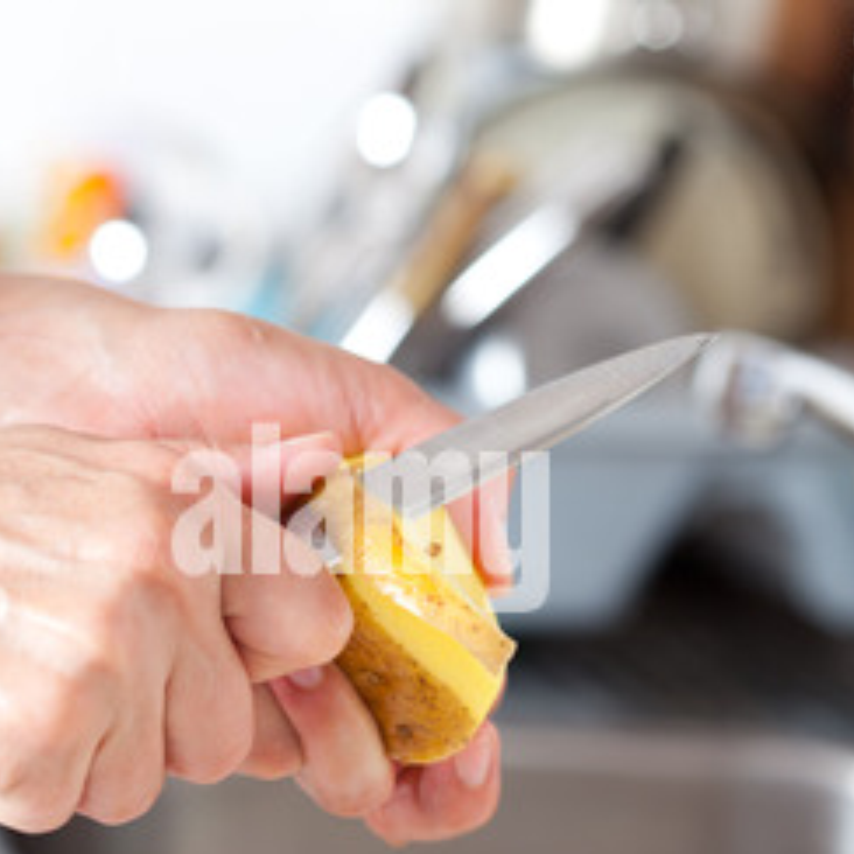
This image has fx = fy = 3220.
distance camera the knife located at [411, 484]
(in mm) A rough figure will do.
Around 616 millimeters.
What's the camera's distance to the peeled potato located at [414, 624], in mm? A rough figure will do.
That's 628 millimeters.
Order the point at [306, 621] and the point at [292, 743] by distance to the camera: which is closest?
Looks like the point at [306, 621].
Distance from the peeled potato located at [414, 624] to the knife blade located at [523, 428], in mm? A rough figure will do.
46 millimeters
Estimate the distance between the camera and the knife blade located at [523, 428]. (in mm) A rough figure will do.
Around 611 millimeters.
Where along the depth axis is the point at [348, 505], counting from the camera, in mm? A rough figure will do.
The point at [348, 505] sits about 624 millimeters away.
